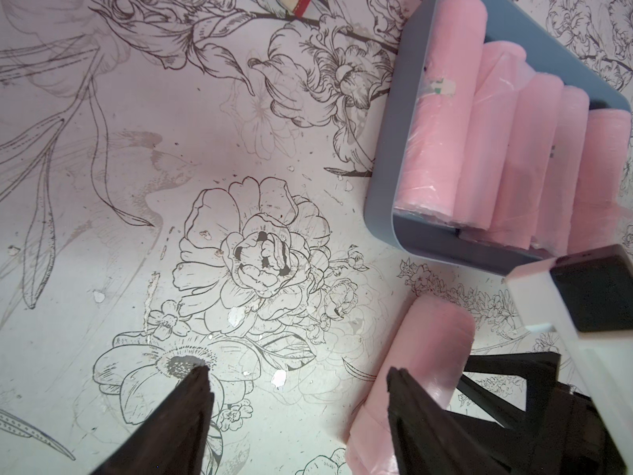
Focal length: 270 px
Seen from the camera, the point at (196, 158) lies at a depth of 16.0 centimetres.
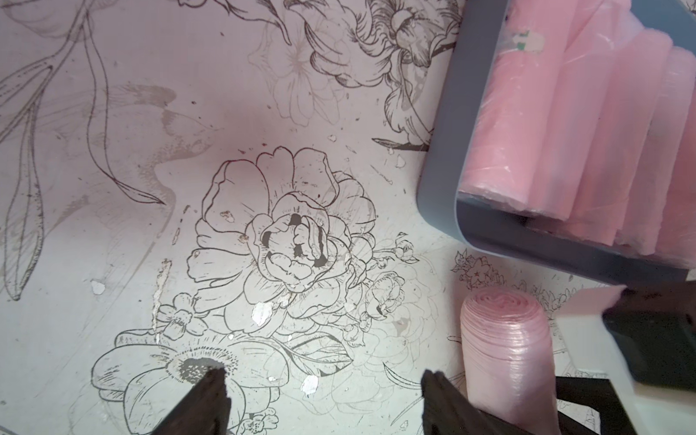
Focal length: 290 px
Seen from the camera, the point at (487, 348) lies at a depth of 18.3 centimetres.
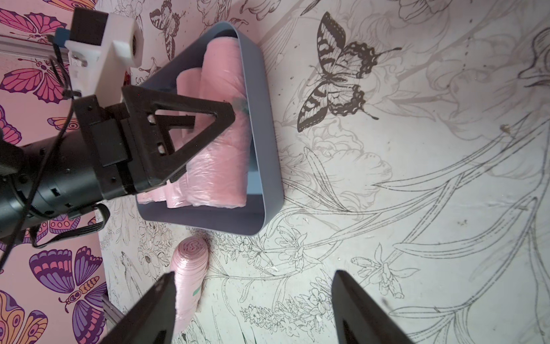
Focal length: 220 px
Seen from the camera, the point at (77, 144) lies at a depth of 13.9 centimetres.
